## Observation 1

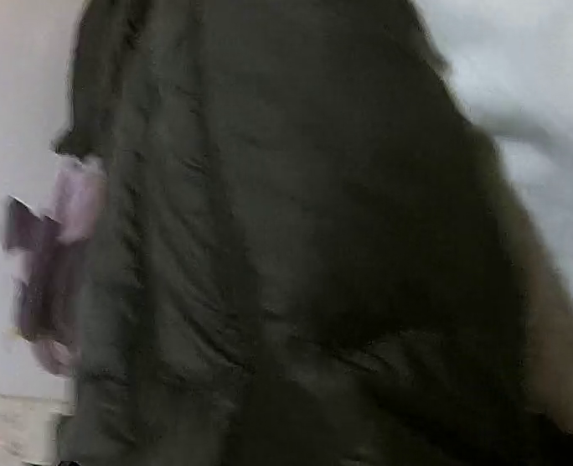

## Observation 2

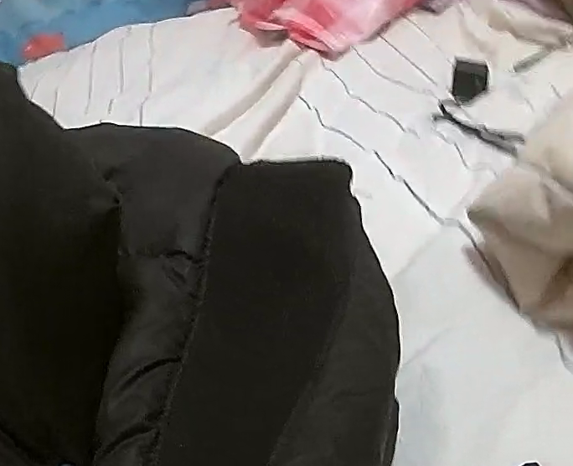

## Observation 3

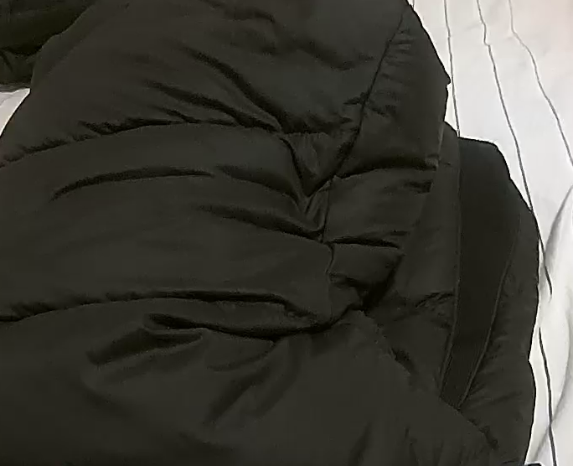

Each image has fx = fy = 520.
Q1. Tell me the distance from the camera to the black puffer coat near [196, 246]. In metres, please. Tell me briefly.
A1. 0.22 m or so.

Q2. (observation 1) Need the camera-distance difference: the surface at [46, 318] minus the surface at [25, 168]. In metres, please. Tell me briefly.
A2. Looks like -0.52 m.

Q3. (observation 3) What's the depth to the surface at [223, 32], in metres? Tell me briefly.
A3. The surface at [223, 32] sits about 0.30 m away.

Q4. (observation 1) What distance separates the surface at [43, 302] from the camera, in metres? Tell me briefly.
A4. About 0.91 m.

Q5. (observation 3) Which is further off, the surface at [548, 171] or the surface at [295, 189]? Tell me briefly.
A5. The surface at [548, 171].

